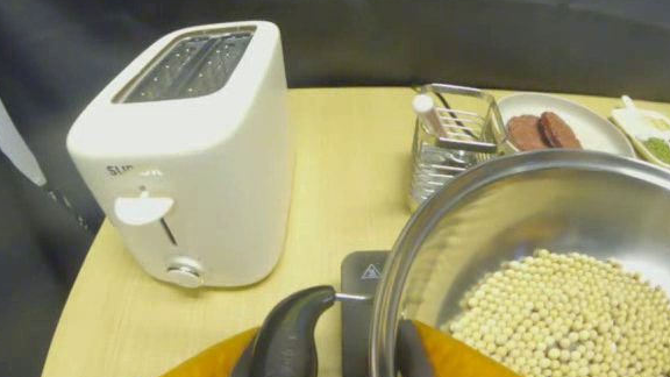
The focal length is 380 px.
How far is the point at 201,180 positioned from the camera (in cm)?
21.0

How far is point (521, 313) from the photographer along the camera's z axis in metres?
0.199

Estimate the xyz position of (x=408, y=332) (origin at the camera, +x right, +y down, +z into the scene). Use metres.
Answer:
(0.028, 0.063, 0.132)

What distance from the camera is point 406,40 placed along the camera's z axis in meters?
0.509

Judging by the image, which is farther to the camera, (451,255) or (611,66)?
(611,66)

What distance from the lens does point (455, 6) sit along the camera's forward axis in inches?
18.35

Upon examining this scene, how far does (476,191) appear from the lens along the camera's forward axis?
0.644 ft

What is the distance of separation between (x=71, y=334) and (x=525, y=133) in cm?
59.8

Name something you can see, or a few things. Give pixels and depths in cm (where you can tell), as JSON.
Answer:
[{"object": "wire rack", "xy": [450, 139]}, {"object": "white toaster", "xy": [189, 150], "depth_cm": 19.2}, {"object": "pot", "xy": [596, 267], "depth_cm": 21.7}]

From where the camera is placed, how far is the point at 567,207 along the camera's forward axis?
22.4 cm

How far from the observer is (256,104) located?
9.23 inches

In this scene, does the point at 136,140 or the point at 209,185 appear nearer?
the point at 136,140

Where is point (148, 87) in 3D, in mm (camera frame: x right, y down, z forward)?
(-137, -82, 239)

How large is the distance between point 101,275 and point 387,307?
307 mm

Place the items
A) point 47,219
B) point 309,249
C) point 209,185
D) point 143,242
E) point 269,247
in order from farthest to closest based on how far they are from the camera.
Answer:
point 47,219, point 309,249, point 269,247, point 143,242, point 209,185

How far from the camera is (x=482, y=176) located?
0.198 metres

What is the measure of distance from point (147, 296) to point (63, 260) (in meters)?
0.531
